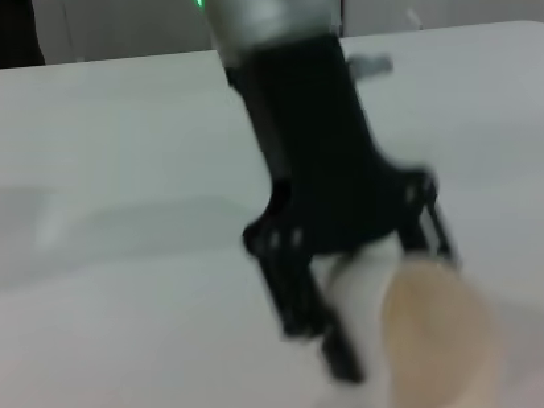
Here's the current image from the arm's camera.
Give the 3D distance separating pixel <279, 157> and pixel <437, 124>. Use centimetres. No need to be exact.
About 36 cm
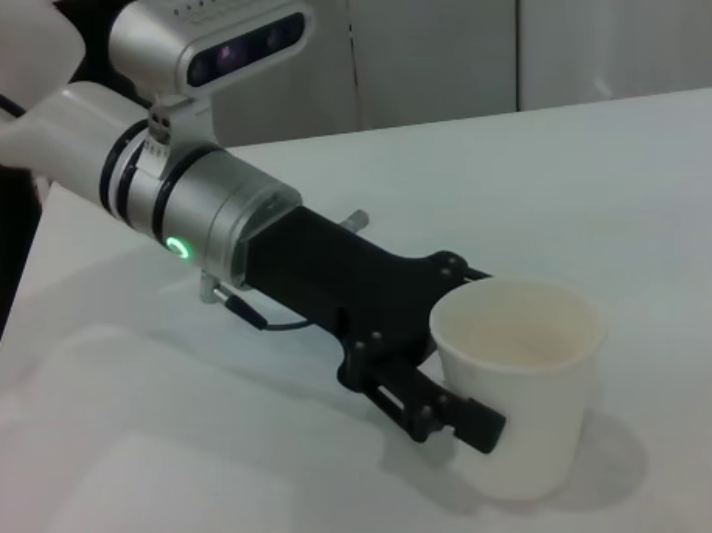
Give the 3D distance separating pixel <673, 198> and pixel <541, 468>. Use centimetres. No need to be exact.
About 31 cm
